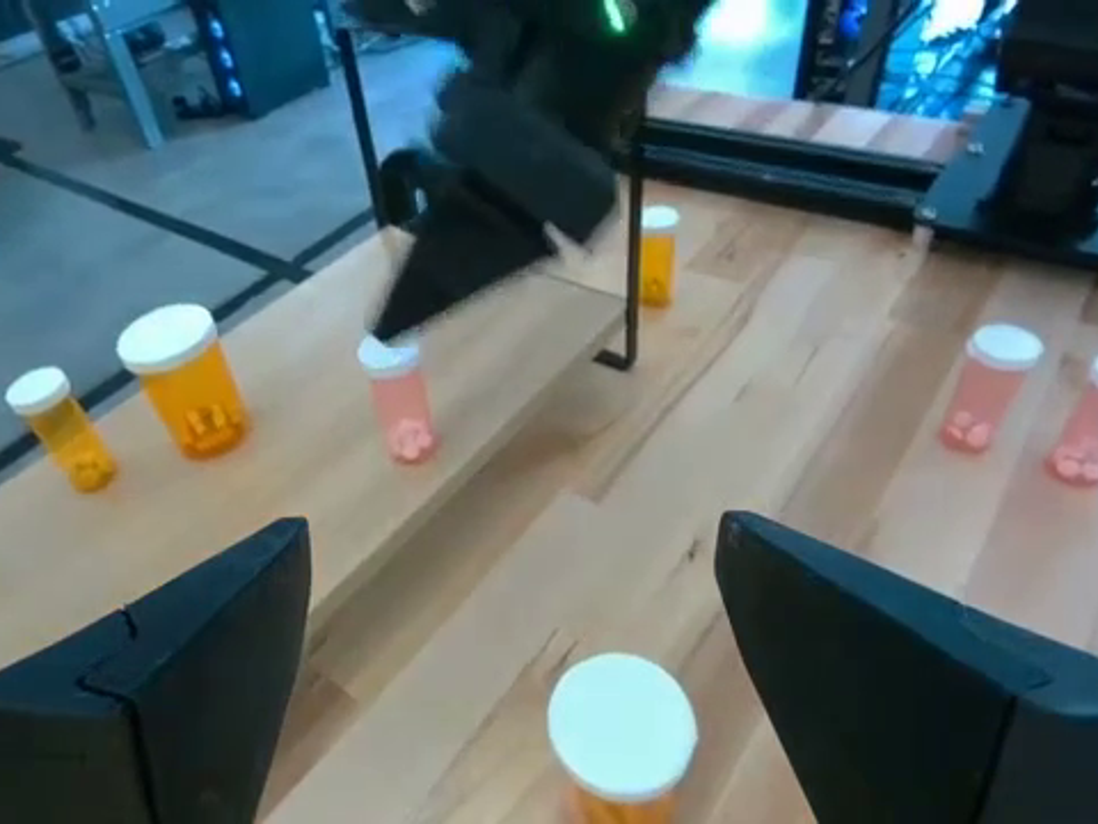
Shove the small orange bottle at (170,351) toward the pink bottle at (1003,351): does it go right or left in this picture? right
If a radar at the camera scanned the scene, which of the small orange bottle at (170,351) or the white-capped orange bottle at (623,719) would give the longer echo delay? the small orange bottle
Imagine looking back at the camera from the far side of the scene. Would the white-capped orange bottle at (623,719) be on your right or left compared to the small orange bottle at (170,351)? left
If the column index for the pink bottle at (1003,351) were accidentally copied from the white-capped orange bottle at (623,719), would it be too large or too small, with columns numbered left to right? too small
